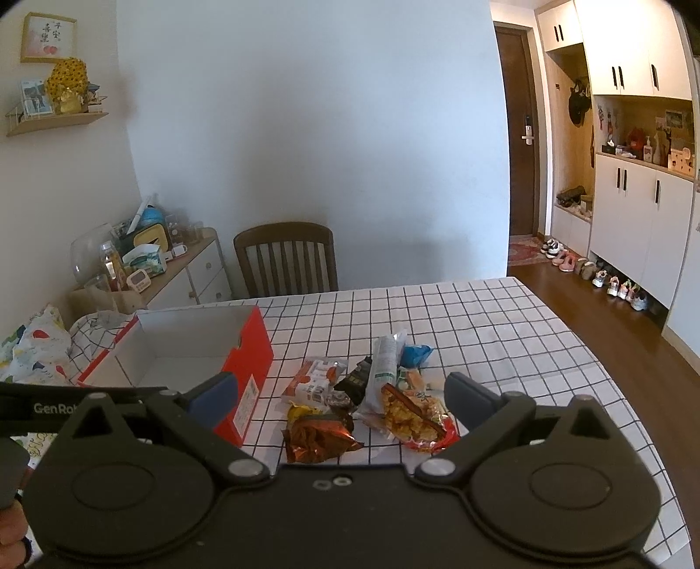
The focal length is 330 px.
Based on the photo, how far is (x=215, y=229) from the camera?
51.72 inches

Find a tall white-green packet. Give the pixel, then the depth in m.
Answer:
(385, 368), 0.413 m

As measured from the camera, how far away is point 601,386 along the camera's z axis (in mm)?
362

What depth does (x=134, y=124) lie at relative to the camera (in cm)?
106.2

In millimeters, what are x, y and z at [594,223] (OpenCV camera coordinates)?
(1933, -574, 1914)

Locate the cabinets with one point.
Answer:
[621,230]

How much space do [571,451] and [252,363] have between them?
1.504ft

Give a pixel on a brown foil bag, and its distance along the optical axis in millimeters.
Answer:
(320, 433), 345 millimeters

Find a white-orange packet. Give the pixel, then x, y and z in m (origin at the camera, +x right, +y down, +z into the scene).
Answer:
(313, 381), at (-0.043, 0.119, 0.456)

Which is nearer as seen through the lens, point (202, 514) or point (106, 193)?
point (202, 514)

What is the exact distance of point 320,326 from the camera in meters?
0.629

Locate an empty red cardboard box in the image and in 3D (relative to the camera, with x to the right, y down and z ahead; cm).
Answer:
(245, 359), at (-14.0, 8.7, 44.7)

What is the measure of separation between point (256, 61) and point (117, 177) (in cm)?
73.7

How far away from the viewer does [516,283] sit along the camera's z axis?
669mm

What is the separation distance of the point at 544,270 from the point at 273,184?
215.9 cm

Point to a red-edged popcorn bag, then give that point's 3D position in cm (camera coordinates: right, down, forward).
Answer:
(416, 420), at (7.7, 13.0, 32.4)

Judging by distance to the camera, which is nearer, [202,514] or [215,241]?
[202,514]

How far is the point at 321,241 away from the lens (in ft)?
3.953

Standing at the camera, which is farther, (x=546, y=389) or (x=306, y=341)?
(x=306, y=341)

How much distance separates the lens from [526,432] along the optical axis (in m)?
0.074

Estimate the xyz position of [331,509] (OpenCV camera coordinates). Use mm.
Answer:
(-2, 35, 46)

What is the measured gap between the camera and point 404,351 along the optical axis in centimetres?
46.3

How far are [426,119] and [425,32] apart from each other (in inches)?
14.64
